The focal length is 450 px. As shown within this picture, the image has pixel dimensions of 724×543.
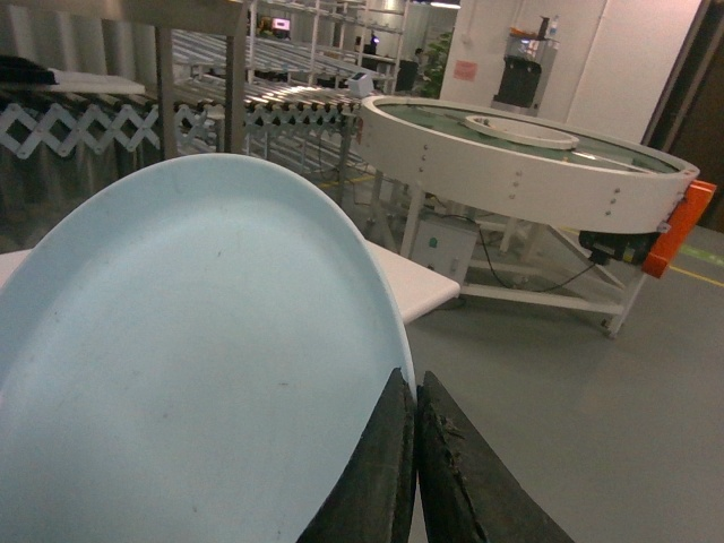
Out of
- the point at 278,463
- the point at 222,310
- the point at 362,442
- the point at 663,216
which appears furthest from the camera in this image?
the point at 663,216

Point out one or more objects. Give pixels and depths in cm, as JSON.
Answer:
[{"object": "blue tray", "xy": [194, 362], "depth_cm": 14.7}]

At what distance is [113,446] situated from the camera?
0.486 feet

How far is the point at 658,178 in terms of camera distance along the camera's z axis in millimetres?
1749

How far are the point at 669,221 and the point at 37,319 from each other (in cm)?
227.3

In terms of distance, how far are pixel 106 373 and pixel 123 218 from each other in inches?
2.20

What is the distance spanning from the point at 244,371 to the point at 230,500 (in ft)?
0.116

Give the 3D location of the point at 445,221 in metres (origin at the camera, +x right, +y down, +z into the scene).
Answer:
(0.336, -0.266, 1.969)

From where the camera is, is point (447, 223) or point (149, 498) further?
point (447, 223)

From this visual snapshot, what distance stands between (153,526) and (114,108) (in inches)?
74.42

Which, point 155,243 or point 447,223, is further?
point 447,223

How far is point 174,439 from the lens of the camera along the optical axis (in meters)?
0.140

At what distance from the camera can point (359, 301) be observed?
0.417 feet

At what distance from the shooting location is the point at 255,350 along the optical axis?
0.138 meters

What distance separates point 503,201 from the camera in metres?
1.729

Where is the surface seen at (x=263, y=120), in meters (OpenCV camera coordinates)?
(-0.502, -0.780, 2.174)

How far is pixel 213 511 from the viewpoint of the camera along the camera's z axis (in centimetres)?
12.4

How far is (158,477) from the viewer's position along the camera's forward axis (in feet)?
0.449
